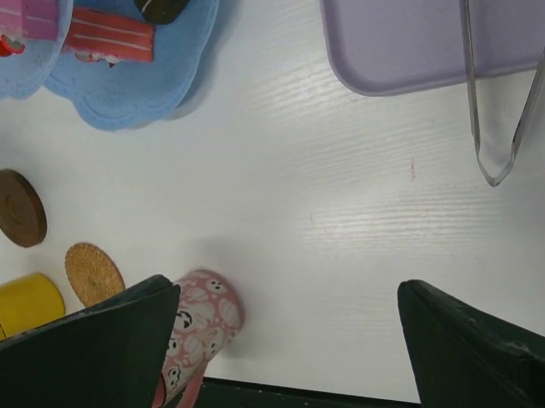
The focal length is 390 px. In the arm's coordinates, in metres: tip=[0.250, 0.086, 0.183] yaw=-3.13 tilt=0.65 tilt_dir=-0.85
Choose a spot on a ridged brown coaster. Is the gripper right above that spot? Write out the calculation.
Ridged brown coaster: pixel (94, 276)
Going straight down, the gripper lands at: (392, 183)
Error right in the image ≈ -0.363 m
Error up in the image ≈ -0.166 m
Image right, in the arm's axes = (cos(yaw), sin(yaw)) = (cos(-3.13), sin(-3.13)) = (-1.000, -0.012)
Image up, in the arm's axes = (-sin(yaw), cos(yaw)) = (0.012, -1.000)
Move = error right × image right + error up × image up = -0.363 × (-1.000, -0.012) + (-0.166) × (0.012, -1.000) = (0.361, 0.170) m
Target = tip + move = (0.250, 0.086) + (0.361, 0.170) = (0.611, 0.256) m
Length of the move = √(0.361² + 0.170²) = 0.399 m
Lined up (within 0.02 m)? 0.399 ≥ 0.02, so no
